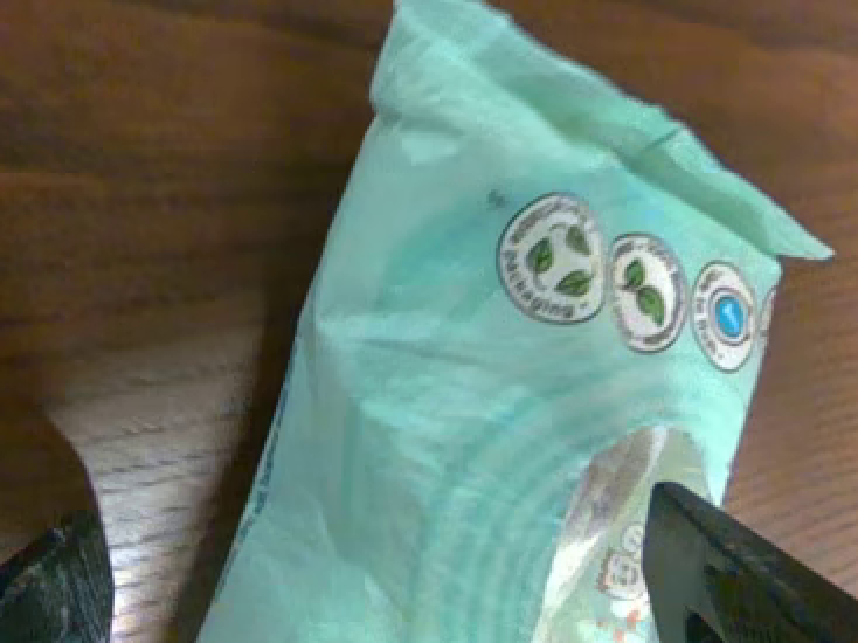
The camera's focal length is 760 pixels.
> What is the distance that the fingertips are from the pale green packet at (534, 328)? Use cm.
3.9
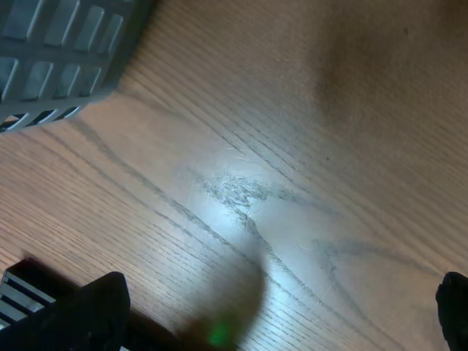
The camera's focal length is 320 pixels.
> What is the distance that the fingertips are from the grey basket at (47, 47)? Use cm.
16.3
